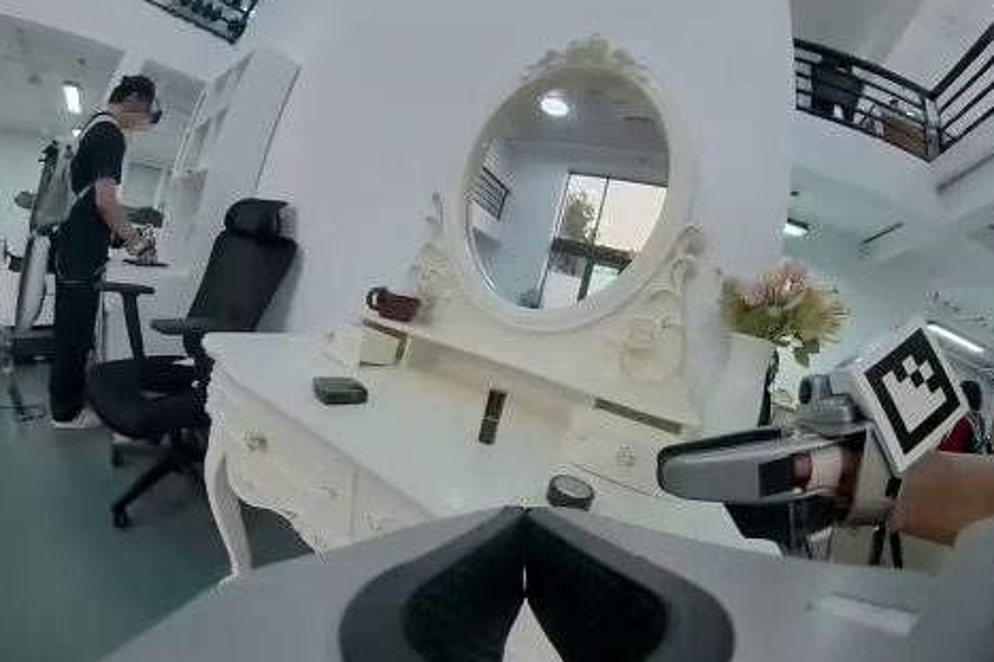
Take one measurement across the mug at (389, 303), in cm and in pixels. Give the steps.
Physical size ~ 11.7 cm
Endpoints: (366, 296), (417, 313)
Size in pixels = sqrt((417 - 366)**2 + (313 - 296)**2) = 54 px
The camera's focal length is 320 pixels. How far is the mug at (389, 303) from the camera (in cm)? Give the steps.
Distance = focal length * physical size / size in pixels = 320 * 11.7 / 54 = 69.3 cm
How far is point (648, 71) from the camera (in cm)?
54.2
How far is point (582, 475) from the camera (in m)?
0.39
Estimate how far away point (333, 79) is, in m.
1.00
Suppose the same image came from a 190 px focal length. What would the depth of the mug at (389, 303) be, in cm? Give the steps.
Distance = focal length * physical size / size in pixels = 190 * 11.7 / 54 = 41.2 cm
